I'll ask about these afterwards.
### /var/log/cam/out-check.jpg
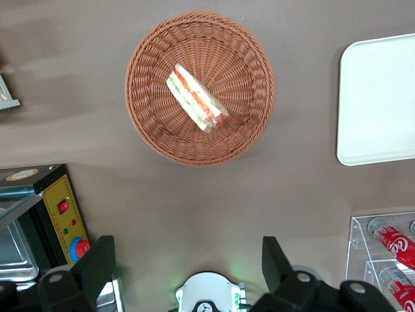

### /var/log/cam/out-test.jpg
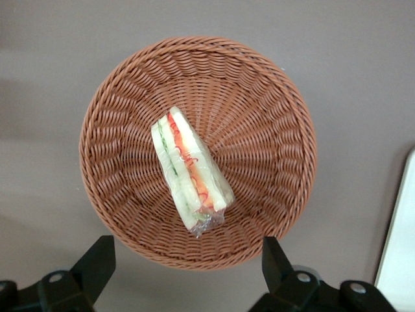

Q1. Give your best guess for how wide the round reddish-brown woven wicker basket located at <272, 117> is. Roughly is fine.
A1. 11 in.

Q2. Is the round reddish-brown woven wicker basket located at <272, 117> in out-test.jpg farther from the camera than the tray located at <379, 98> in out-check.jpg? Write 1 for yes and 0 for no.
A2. 0

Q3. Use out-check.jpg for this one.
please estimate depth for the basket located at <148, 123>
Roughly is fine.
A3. 21 in.

